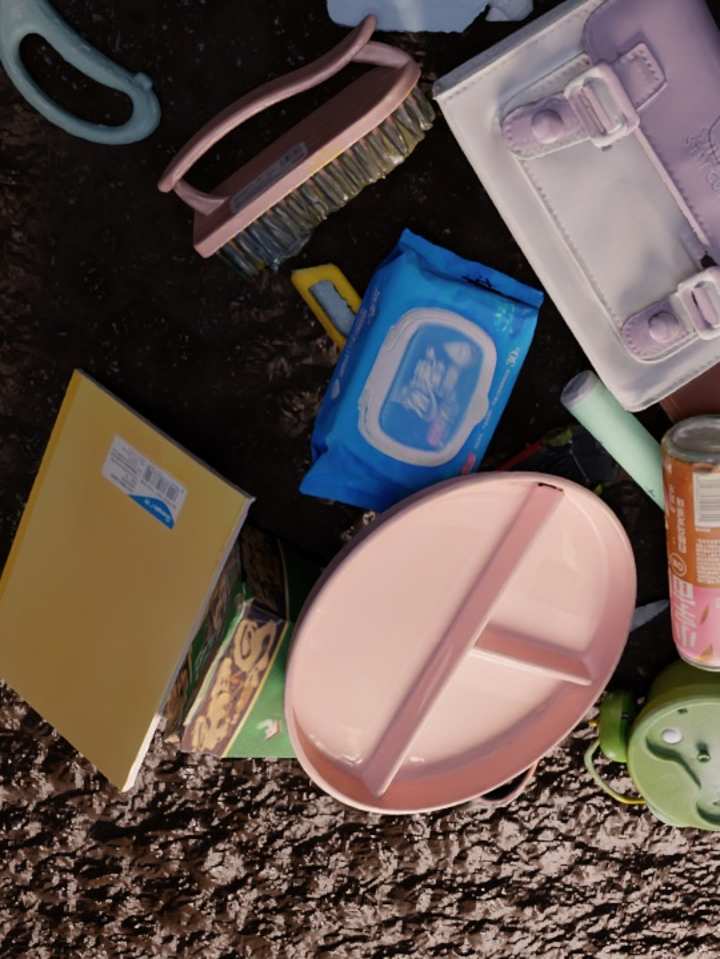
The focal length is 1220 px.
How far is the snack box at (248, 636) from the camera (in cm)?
73.3
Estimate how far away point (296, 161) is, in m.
0.603
